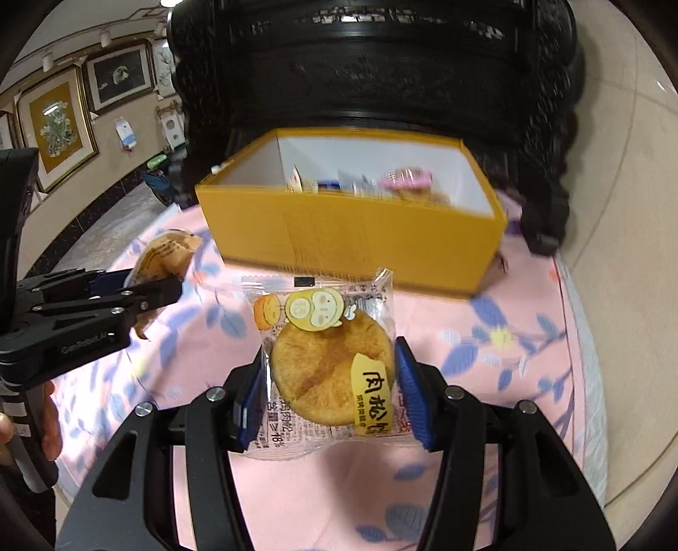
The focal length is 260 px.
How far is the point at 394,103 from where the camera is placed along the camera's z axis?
0.404 metres

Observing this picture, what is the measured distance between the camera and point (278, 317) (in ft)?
0.345

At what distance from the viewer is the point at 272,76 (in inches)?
16.00

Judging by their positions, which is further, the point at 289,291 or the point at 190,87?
the point at 190,87

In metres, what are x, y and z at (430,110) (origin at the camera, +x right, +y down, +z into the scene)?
(0.176, -0.314, 0.395)

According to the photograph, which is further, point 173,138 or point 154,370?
point 173,138

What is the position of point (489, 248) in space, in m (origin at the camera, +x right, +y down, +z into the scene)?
(0.147, -0.028, 0.220)

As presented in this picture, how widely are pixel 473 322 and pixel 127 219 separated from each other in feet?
9.595

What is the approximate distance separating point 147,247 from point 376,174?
37.5 centimetres

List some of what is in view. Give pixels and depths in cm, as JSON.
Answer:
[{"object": "round golden cake", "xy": [329, 365], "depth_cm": 9.8}, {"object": "open yellow box", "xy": [352, 233], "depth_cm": 24.7}]

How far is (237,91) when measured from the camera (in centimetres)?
43.7

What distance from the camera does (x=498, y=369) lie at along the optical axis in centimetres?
21.9

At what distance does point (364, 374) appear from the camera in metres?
0.097

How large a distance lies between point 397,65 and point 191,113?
15.67 inches

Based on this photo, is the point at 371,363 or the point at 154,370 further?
the point at 154,370

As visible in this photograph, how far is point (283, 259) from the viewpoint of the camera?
301 mm

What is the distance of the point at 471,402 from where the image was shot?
6.9cm

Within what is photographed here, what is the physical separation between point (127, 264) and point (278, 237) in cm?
30.7
